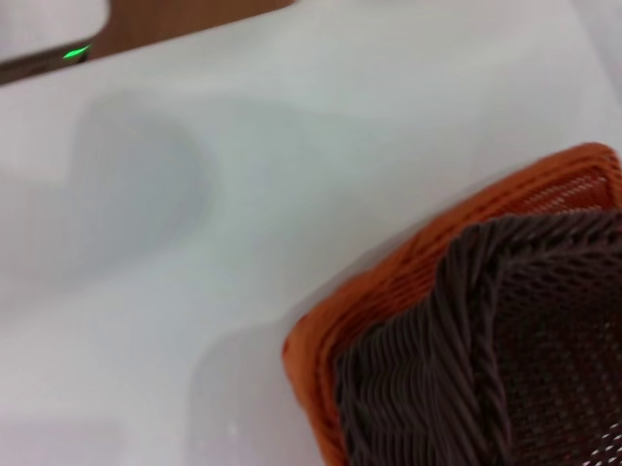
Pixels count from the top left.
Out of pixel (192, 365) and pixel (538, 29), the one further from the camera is pixel (538, 29).
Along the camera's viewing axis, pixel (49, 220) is 31 cm out.
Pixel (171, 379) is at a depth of 34 cm.
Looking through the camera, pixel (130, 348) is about 33 cm away.
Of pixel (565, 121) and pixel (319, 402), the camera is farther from pixel (565, 121).
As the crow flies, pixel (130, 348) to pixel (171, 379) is 3 cm.
